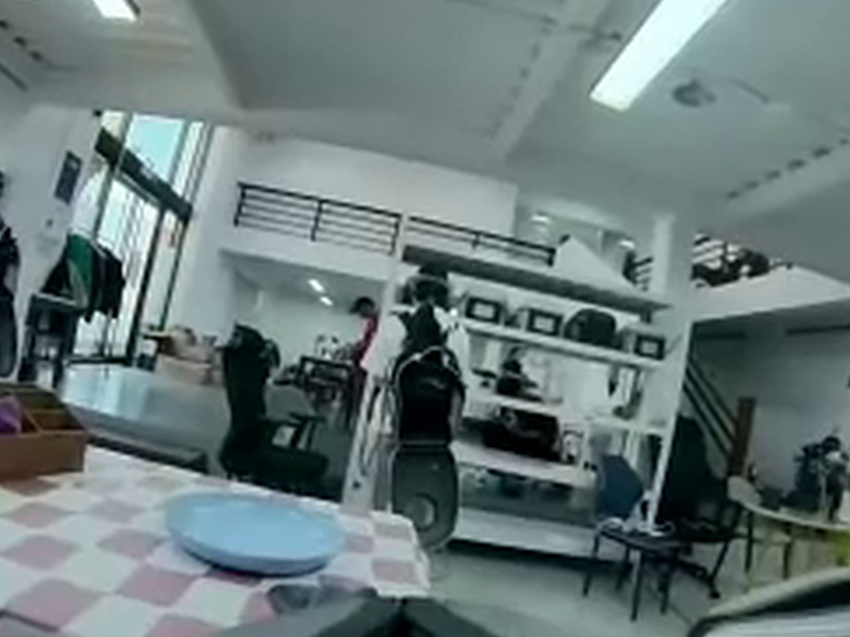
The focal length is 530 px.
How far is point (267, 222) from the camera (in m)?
5.174
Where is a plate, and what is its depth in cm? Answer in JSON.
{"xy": [257, 537], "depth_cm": 70.5}
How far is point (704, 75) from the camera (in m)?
2.430
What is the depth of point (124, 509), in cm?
69.5
